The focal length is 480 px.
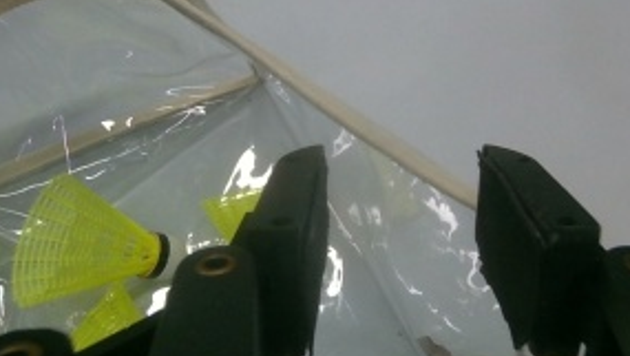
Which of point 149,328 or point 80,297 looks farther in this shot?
point 80,297

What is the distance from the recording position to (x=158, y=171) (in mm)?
323

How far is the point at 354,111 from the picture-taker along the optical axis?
37.4 centimetres

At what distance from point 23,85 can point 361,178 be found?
0.759 ft

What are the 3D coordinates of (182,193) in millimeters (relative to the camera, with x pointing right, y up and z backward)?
(-85, -10, -322)

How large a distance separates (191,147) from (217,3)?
0.426ft

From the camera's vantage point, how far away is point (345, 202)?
13.58 inches

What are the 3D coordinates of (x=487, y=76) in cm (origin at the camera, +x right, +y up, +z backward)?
(15.4, 9.1, -41.4)

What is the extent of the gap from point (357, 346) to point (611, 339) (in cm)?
25.4

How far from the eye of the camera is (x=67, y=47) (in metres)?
0.335

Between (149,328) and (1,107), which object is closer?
(149,328)

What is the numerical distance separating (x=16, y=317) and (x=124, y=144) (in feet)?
0.375

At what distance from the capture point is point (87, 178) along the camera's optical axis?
1.022 ft

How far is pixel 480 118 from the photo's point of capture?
39.5 cm

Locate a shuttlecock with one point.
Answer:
(74, 242)

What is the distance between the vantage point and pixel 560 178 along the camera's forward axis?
38.7 cm

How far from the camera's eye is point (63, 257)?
0.240 metres

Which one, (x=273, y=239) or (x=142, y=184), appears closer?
(x=273, y=239)
